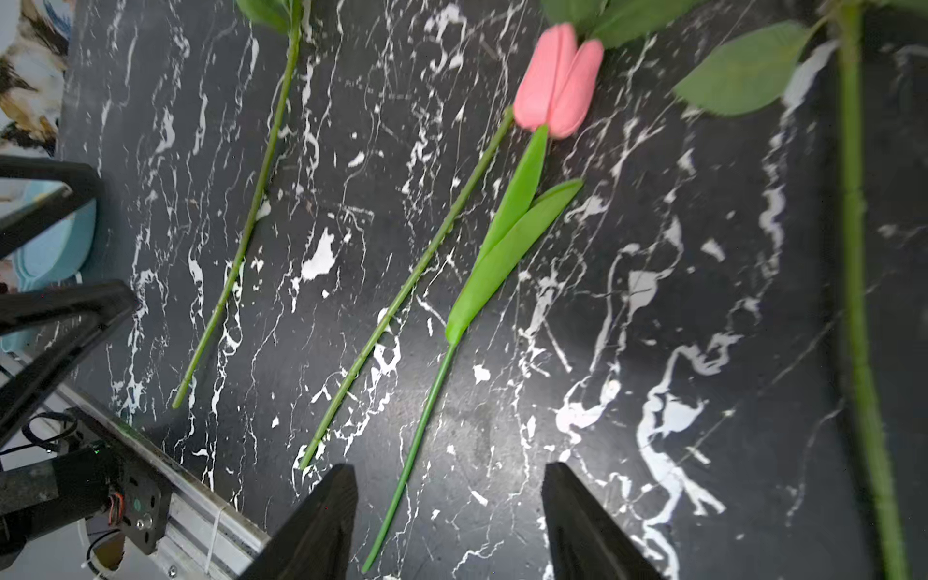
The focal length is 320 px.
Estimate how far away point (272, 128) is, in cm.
26.4
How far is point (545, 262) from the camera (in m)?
0.189
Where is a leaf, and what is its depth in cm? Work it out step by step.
Location: (742, 75)
Opposite edges: (731, 40), (763, 106)
Apparent size = sqrt((763 - 731)**2 + (106 - 40)**2) = 73 px
Actual size ~ 3.4 cm
Depth = focal length * actual size / apparent size = 320 * 3.4 / 73 = 14.9 cm
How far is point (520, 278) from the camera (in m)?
0.195
